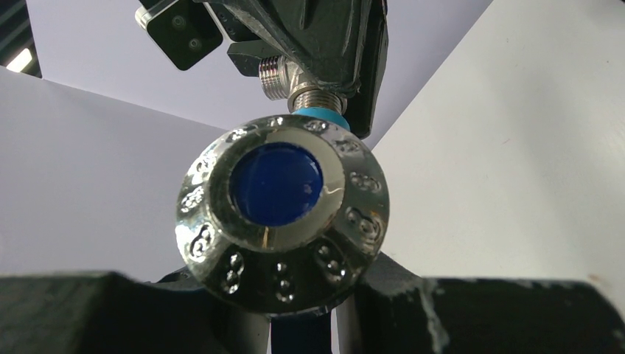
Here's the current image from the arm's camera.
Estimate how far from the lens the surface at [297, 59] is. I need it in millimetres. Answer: 121 mm
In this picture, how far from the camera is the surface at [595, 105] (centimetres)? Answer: 41.2 cm
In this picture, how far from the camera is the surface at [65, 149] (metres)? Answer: 0.748 m
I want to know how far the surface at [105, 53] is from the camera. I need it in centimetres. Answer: 77.1 cm
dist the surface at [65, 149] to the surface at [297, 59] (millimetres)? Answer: 859 mm
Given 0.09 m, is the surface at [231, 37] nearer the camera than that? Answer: no
